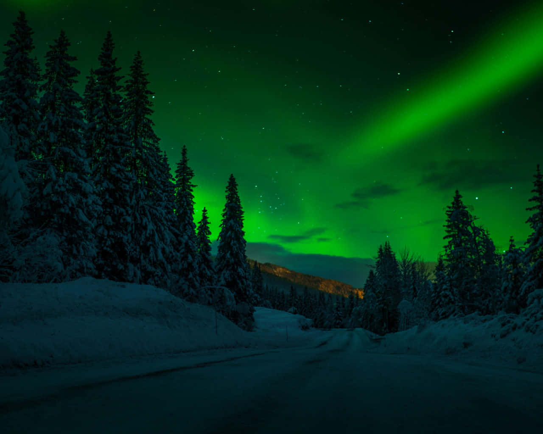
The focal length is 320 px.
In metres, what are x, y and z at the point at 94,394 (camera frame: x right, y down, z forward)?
(-2.31, 2.32, 4.20)

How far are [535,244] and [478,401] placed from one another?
92.4 ft

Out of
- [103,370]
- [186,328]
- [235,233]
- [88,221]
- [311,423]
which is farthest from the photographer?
[235,233]

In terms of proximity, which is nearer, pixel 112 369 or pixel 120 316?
pixel 112 369

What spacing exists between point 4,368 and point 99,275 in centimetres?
1385

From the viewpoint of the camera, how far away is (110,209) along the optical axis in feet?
69.7

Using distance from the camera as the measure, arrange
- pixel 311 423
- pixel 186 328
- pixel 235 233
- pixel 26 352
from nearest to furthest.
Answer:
pixel 311 423 < pixel 26 352 < pixel 186 328 < pixel 235 233

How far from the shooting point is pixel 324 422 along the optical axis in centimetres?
297

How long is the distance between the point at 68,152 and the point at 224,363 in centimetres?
1789

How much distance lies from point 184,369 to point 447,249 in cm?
3430

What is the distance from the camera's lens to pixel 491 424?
2928 mm

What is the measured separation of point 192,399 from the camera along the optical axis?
12.5 ft

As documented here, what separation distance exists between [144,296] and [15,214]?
25.7 feet

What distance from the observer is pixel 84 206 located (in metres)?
19.4

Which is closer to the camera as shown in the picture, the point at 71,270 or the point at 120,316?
the point at 120,316

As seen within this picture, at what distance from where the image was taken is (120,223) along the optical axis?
2130 cm

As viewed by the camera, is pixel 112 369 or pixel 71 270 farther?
pixel 71 270

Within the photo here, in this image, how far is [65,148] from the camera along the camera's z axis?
19.4m

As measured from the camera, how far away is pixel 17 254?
1609cm

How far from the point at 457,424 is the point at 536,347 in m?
8.94

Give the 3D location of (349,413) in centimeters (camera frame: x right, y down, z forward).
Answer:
(78, 197, 322)

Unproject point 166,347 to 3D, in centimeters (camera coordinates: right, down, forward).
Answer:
(-419, 525, 1288)

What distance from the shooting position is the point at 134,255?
22.1 meters
